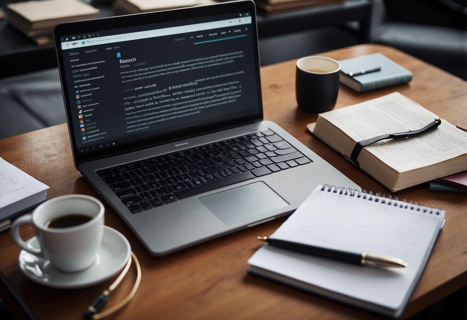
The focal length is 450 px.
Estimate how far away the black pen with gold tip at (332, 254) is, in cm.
66.2
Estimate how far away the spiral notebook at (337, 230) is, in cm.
68.9
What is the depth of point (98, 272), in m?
0.65
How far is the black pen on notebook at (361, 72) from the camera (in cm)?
127.3
